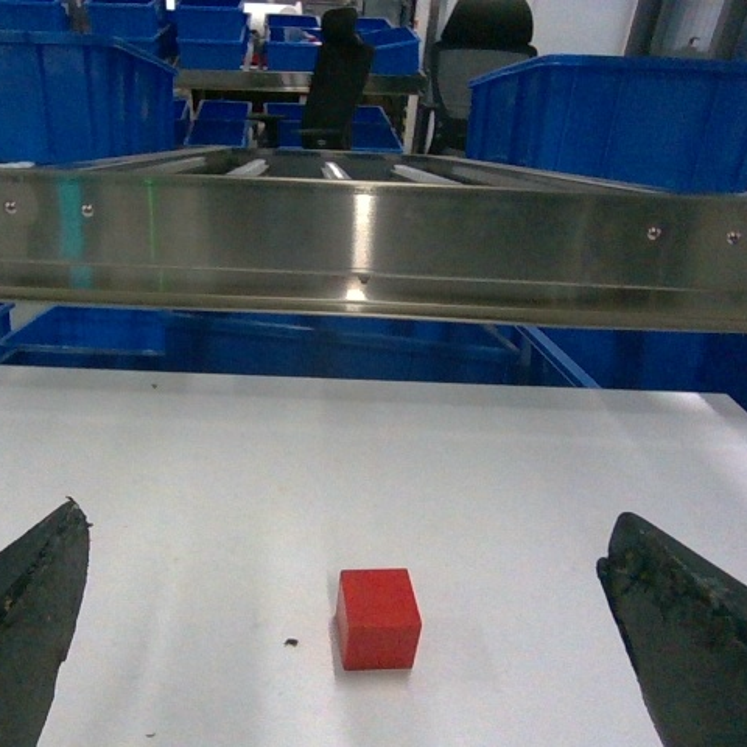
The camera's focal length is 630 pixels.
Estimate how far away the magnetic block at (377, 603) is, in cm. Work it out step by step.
Real size ≈ 4.8 cm
Edges: (376, 568), (379, 669)
Apparent size = √((379 - 376)² + (669 - 568)²) = 101 px
Distance = focal length · real size / apparent size = 630 · 4.8 / 101 = 29.9 cm
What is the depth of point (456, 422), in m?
0.511
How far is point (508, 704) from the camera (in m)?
0.297
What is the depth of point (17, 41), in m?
0.835
